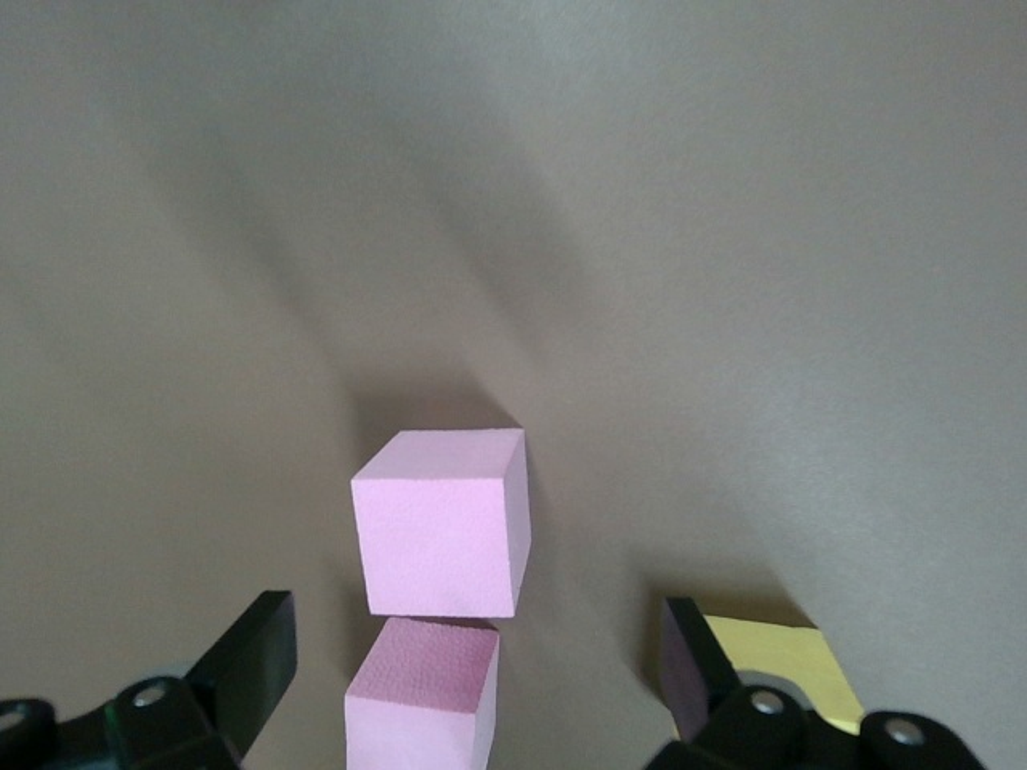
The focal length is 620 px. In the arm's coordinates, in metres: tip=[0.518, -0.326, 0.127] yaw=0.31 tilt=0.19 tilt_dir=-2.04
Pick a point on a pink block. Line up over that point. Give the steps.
Pink block: at (440, 498)
Spot straight below the gripper: (530, 475)
Error right in the image: about -0.029 m
Error up in the image: about 0.006 m, after correcting for the viewing angle (in raw pixels, the point is below the landing spot)
Image right, in the arm's axes = (cos(yaw), sin(yaw)) = (cos(0.31), sin(0.31)) = (0.952, 0.305)
Image up, in the arm's axes = (-sin(yaw), cos(yaw)) = (-0.305, 0.952)
Move = error right * image right + error up * image up = -0.029 * (0.952, 0.305) + 0.006 * (-0.305, 0.952) = (-0.029, -0.003) m
Target = tip + move = (0.518, -0.326) + (-0.029, -0.003) = (0.489, -0.329) m
Length of the move = sqrt((-0.029)^2 + (-0.003)^2) = 0.029 m
Lined up before the move (within 0.02 m)? 0.029 >= 0.02, so no
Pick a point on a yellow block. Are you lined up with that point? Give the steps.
Yellow block: at (793, 653)
Spot straight below the gripper: (530, 475)
Error right in the image: about 0.118 m
Error up in the image: about -0.082 m
Image right, in the arm's axes = (cos(yaw), sin(yaw)) = (cos(0.31), sin(0.31)) = (0.952, 0.305)
Image up, in the arm's axes = (-sin(yaw), cos(yaw)) = (-0.305, 0.952)
Move = error right * image right + error up * image up = 0.118 * (0.952, 0.305) + (-0.082) * (-0.305, 0.952) = (0.137, -0.042) m
Target = tip + move = (0.518, -0.326) + (0.137, -0.042) = (0.655, -0.368) m
Length of the move = sqrt(0.137^2 + (-0.042)^2) = 0.143 m
Lined up (within 0.02 m)? 0.143 >= 0.02, so no
